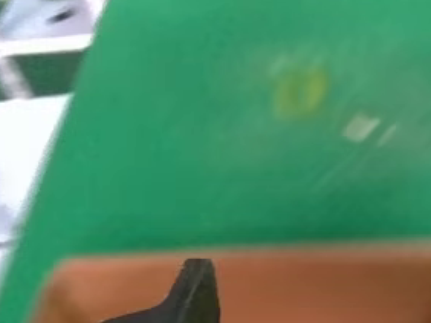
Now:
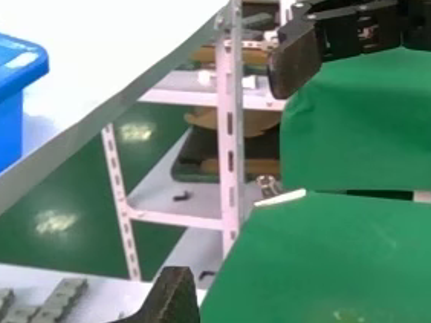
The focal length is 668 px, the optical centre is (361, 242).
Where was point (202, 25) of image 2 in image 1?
out of view
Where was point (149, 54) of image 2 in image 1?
out of view
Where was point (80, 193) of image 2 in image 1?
out of view
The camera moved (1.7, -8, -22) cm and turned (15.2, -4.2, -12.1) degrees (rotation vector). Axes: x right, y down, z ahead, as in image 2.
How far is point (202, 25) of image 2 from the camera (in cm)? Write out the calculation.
In image 1: out of view, so can't triangulate
Depth by eye: about 60.7 cm
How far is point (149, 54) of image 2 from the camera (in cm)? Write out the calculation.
In image 1: out of view, so can't triangulate
Depth by eye: about 53.7 cm
